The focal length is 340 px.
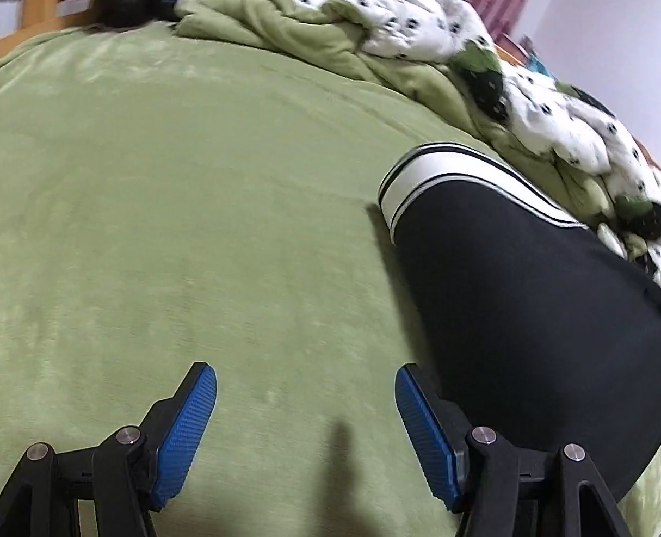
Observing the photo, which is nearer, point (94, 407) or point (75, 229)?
point (94, 407)

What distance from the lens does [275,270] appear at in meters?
0.194

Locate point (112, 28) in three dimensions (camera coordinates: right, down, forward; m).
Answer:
(-0.479, -0.564, 0.493)

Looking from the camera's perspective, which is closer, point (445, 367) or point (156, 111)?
point (445, 367)

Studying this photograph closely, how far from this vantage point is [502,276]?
0.530ft

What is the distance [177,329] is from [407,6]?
751mm

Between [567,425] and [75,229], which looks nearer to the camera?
[567,425]

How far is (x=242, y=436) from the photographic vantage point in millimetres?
123

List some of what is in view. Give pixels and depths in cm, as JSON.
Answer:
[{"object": "crumpled spotted duvet", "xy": [426, 25], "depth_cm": 54.6}, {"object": "green bed cover", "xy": [121, 210], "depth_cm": 18.0}]

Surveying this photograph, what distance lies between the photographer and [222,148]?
10.50 inches

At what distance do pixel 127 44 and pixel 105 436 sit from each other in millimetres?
645

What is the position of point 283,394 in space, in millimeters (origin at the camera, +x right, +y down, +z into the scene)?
(-21, 57, 144)

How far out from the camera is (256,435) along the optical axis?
0.126 metres

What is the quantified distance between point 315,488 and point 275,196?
0.196 m

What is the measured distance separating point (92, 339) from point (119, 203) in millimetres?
101

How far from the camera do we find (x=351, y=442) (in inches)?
5.46

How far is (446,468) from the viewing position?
6.6cm

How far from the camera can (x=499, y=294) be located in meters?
0.157
